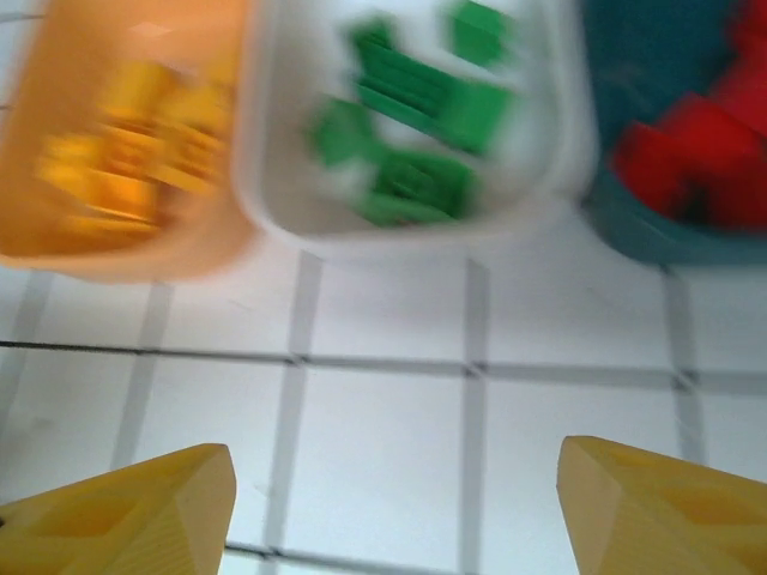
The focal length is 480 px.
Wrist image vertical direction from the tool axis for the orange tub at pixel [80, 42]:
up
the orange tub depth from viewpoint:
338 mm
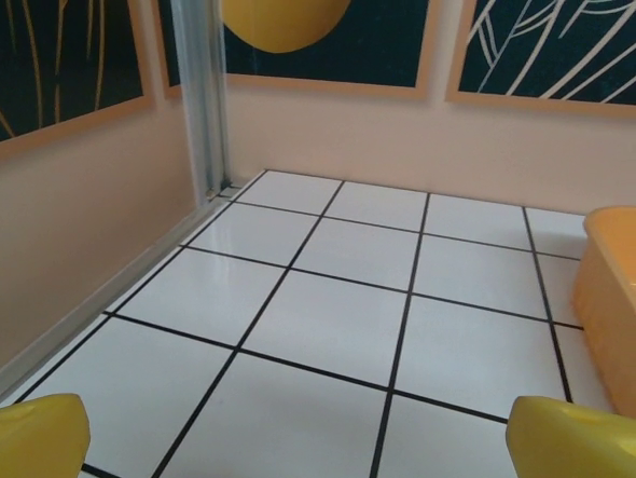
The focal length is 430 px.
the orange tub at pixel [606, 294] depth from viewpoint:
251 mm
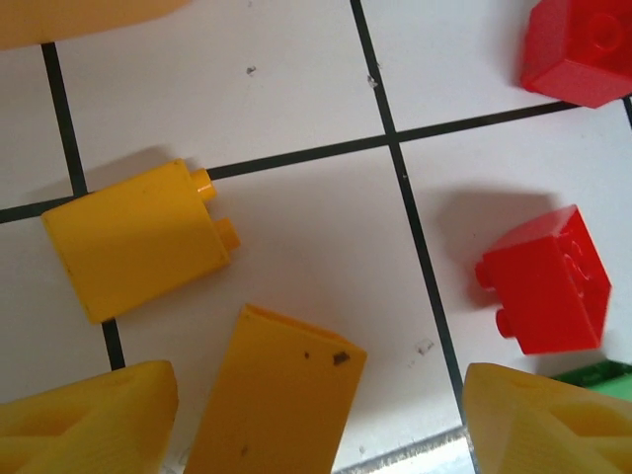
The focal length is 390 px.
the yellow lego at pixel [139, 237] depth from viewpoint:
102 mm
